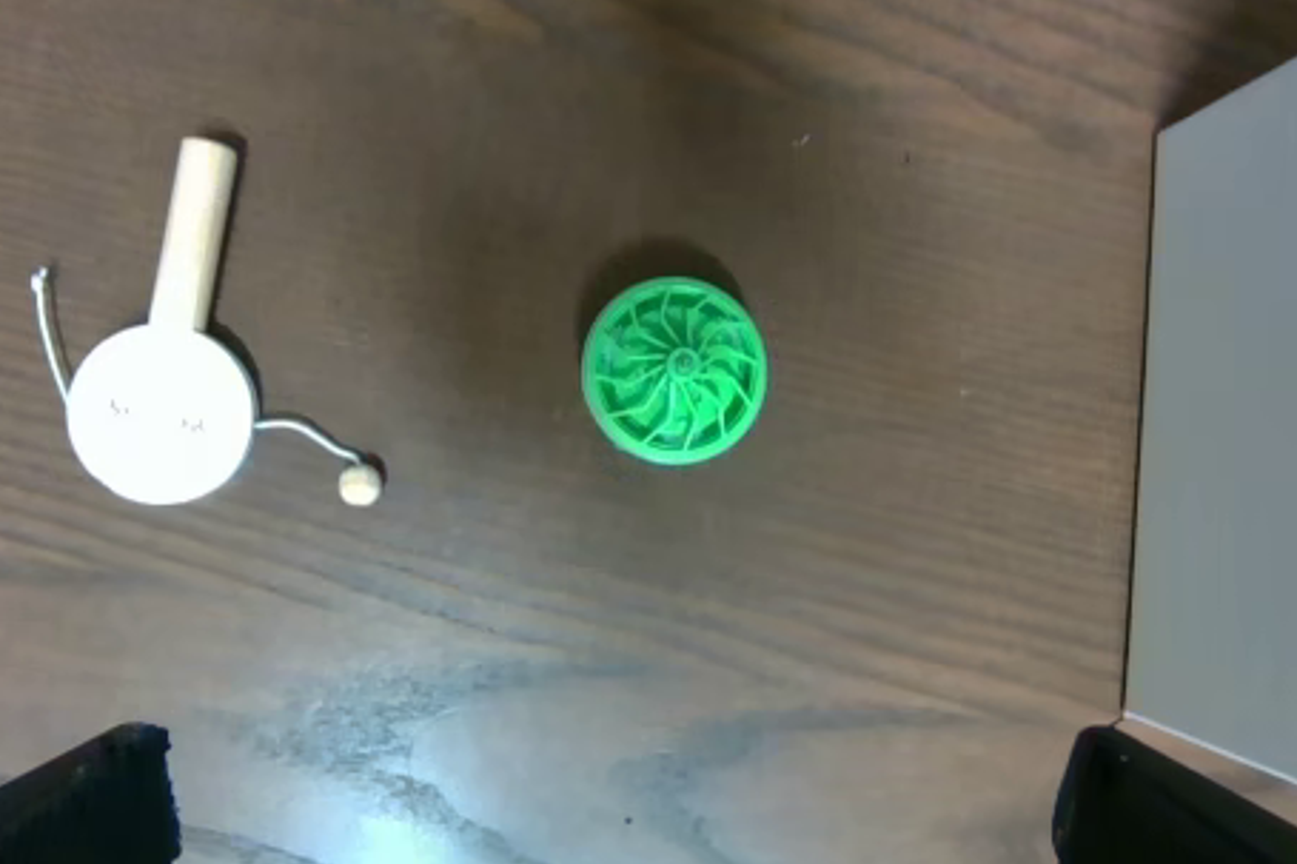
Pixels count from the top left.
The little rattle drum sits twenty-six centimetres from the camera.
The estimated width of the green spiral disc is five centimetres.
The estimated distance from the green spiral disc near column 674, row 352 to the little rattle drum near column 161, row 400 is fourteen centimetres.
